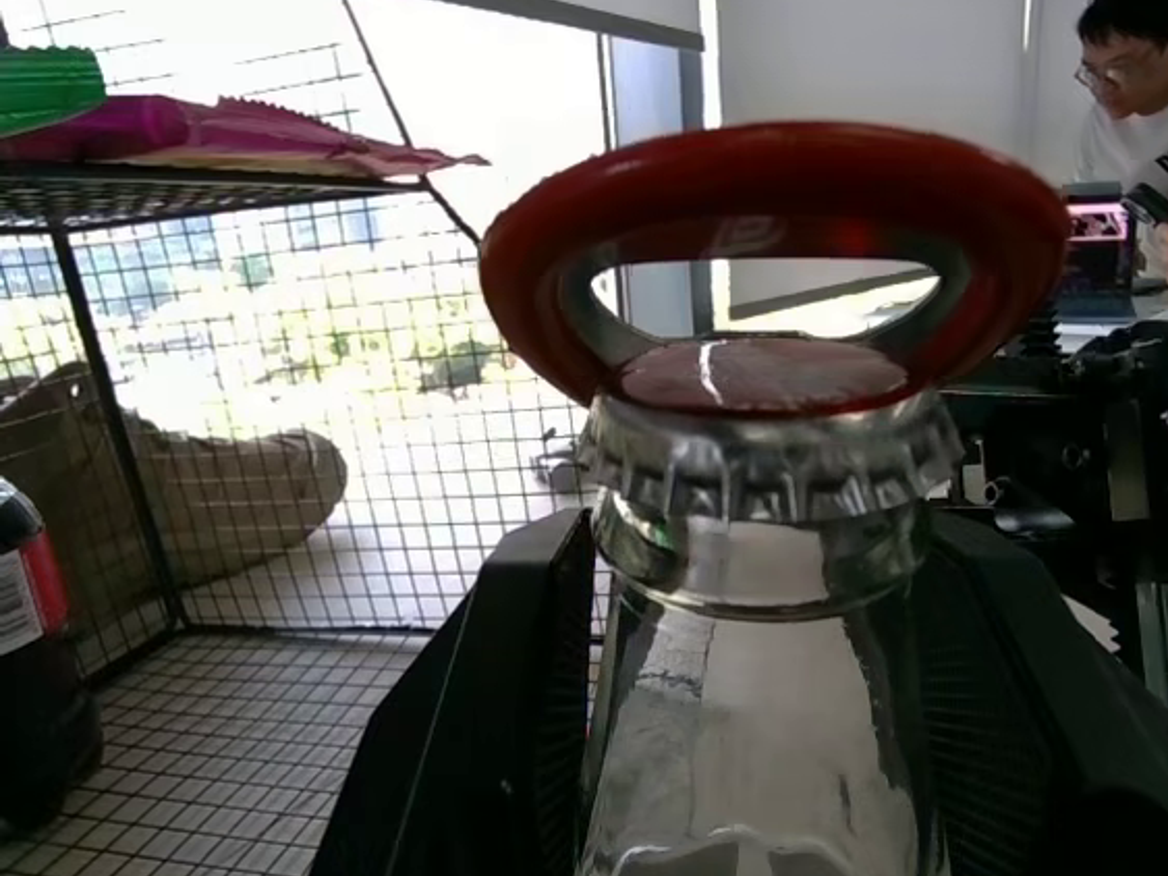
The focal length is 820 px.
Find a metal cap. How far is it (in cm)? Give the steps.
Location: (826, 466)
Edge pixels: (579, 459), (959, 457)
Apparent size = sqrt((959 - 579)^2 + (459 - 457)^2) = 380 px
Actual size ≈ 3.5 cm
Distance from the camera = focal length * actual size / apparent size = 820 * 3.5 / 380 = 7.6 cm
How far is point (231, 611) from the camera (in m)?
0.430
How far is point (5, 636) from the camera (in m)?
0.262
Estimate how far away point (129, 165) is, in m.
0.193
